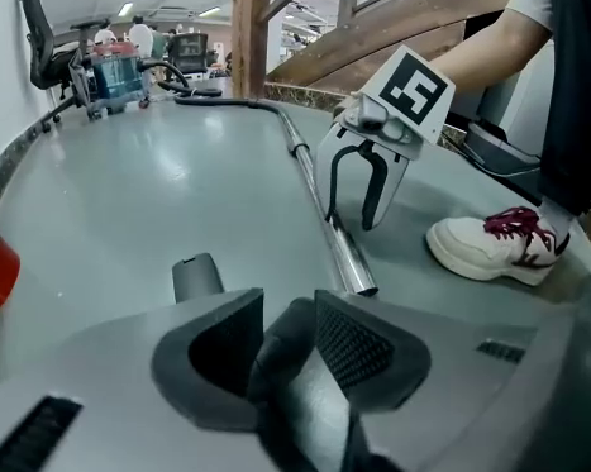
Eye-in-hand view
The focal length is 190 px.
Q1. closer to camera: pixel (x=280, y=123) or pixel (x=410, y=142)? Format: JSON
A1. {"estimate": "pixel (x=410, y=142)"}

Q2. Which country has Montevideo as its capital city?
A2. Uruguay

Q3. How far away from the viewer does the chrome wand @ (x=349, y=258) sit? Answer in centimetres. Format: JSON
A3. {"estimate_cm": 22.6}

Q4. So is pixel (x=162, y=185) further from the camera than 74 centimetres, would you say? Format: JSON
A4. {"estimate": false}

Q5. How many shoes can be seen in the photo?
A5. One shoe can be seen.

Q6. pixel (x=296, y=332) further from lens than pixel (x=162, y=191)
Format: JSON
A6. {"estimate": false}

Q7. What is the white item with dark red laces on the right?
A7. A sneaker

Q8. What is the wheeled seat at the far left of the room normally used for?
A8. It is normally used for sitting on, such as while working at a desk.

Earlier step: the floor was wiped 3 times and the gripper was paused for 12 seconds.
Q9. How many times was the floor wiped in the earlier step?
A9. 3 times

